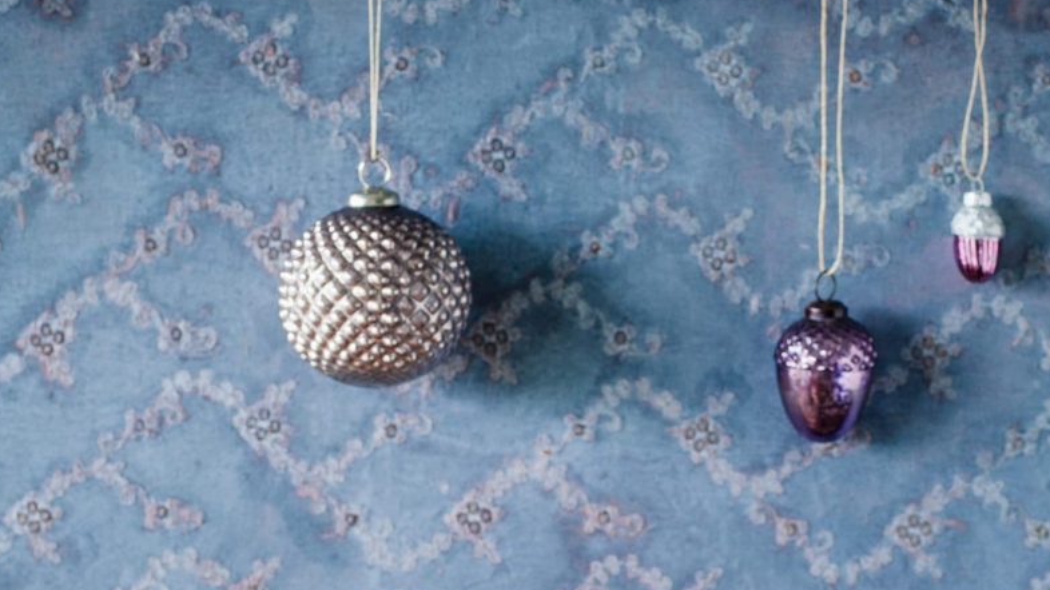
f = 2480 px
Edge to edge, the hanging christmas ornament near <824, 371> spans five centimetres.
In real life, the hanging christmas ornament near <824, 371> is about eight centimetres long.
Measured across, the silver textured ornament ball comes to ten centimetres.
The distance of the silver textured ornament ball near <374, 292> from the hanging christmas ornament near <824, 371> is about twenty-four centimetres.
